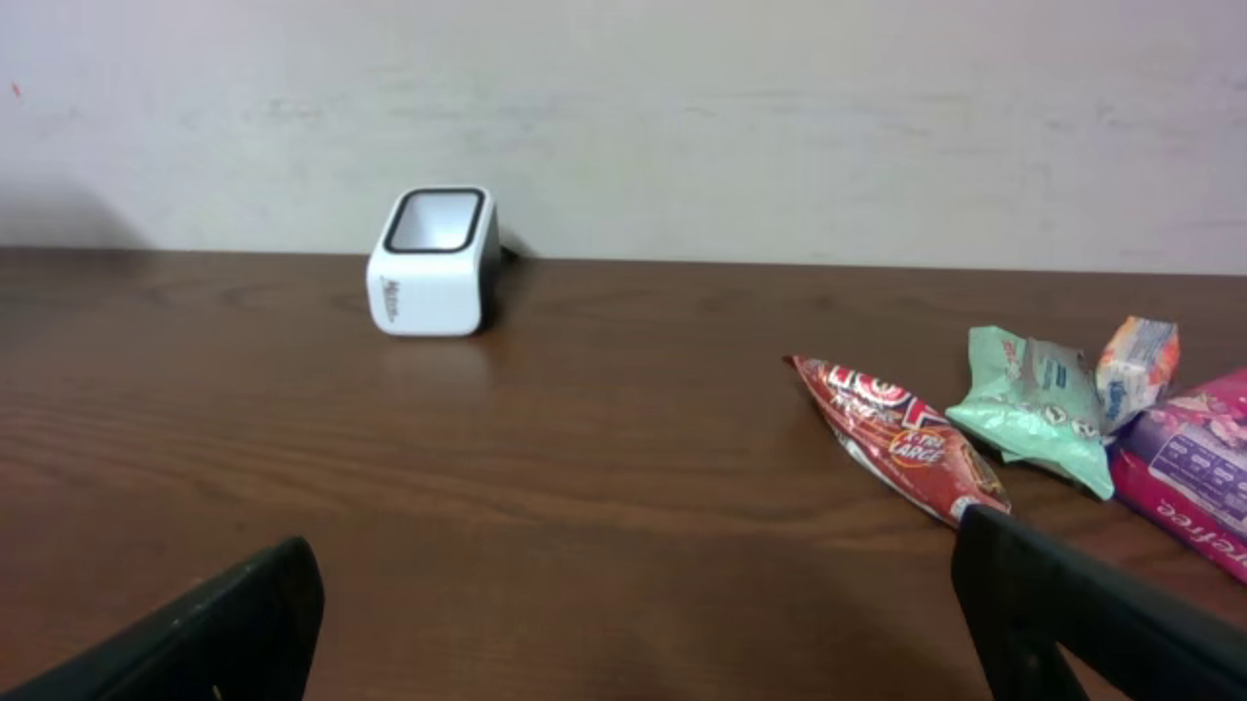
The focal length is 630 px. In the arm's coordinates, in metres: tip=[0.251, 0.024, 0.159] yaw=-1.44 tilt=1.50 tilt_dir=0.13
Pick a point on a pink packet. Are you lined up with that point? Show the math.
Pink packet: at (1179, 456)
Where the gripper would land if lowered straight down: below the image
Error right in the image: about 0.263 m
Error up in the image: about 0.171 m
Image right, in the arm's axes = (cos(yaw), sin(yaw)) = (cos(-1.44), sin(-1.44)) = (0.130, -0.991)
Image up, in the arm's axes = (-sin(yaw), cos(yaw)) = (0.991, 0.130)
Move = error right * image right + error up * image up = 0.263 * (0.130, -0.991) + 0.171 * (0.991, 0.130) = (0.204, -0.238) m
Target = tip + move = (0.251, 0.024) + (0.204, -0.238) = (0.455, -0.214) m
Length of the move = sqrt(0.204^2 + (-0.238)^2) = 0.313 m
Lined up (within 0.02 m)? 0.313 >= 0.02, so no
